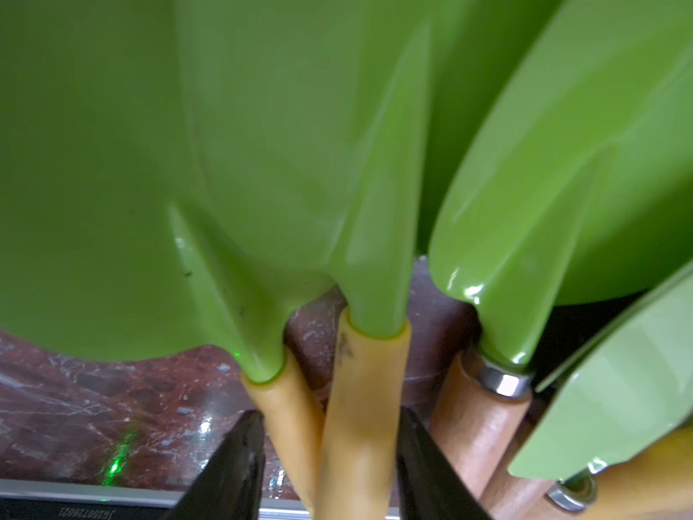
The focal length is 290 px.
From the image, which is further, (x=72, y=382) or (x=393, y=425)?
(x=72, y=382)

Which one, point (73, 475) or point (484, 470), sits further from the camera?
point (73, 475)

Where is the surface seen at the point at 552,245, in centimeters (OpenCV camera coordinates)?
(4.6, -0.3, 6.8)

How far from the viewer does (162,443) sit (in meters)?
0.139

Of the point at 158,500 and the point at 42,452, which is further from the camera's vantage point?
the point at 158,500

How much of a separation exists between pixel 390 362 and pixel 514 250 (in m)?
0.039

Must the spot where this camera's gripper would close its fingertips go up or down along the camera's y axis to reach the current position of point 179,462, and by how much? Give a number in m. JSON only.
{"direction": "down", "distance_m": 0.053}

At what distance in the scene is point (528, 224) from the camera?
0.068 m

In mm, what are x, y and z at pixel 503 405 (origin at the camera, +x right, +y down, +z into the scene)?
(43, 37, 83)

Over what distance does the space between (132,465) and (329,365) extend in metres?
0.141

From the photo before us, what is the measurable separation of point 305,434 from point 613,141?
101 mm

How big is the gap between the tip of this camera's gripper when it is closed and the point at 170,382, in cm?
6.4

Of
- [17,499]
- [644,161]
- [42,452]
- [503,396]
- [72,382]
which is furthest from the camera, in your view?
[17,499]

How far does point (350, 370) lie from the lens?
0.073 m

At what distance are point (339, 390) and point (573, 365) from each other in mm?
62

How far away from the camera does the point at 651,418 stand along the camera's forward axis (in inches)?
3.74

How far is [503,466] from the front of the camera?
11.0cm

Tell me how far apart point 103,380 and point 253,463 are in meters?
0.071

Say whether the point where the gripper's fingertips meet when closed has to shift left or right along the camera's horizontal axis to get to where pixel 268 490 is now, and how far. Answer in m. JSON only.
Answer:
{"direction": "left", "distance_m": 0.044}

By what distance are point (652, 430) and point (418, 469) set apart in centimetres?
8.5

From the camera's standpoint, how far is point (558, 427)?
0.092 metres

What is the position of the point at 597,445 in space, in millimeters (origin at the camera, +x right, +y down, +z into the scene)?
(81, 56, 99)

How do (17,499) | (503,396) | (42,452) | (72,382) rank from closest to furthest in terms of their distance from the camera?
(503,396)
(72,382)
(42,452)
(17,499)

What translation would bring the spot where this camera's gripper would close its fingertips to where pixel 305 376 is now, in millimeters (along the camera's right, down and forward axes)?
(-10, -9, 13)

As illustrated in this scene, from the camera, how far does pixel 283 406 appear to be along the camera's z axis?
0.085 metres

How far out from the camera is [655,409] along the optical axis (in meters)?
0.092

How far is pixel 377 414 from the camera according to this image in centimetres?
7.5
